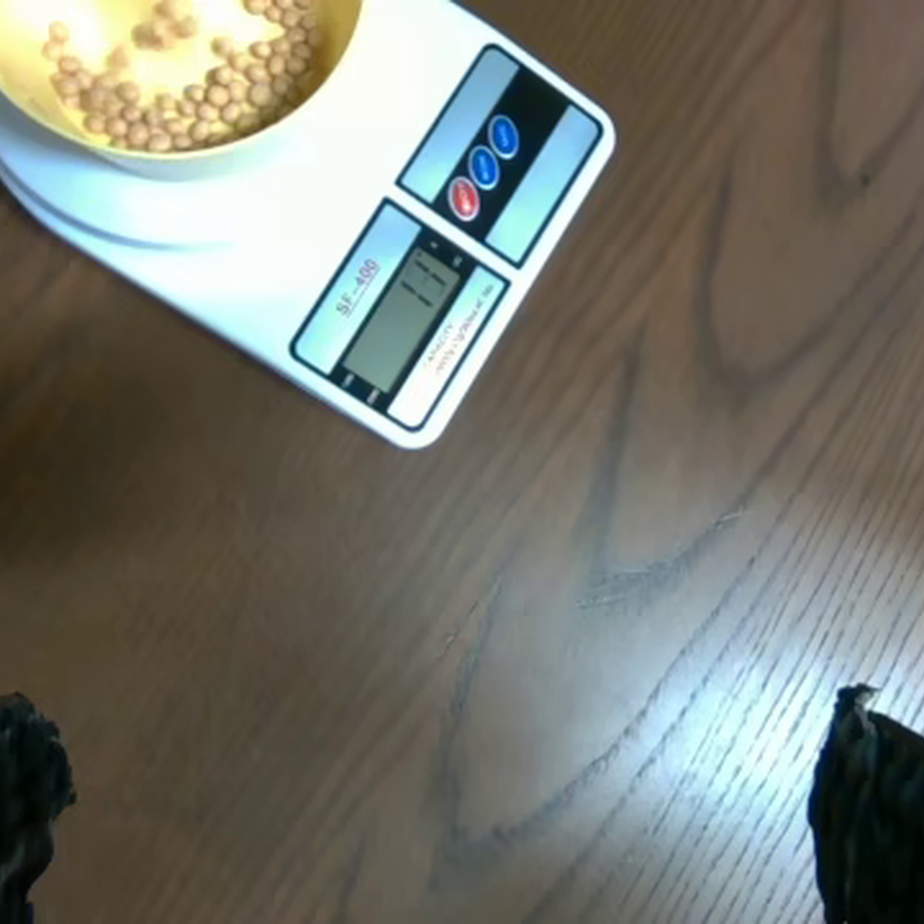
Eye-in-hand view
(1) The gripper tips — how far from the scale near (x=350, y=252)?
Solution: The fingertips are 23.3 cm from the scale near (x=350, y=252).
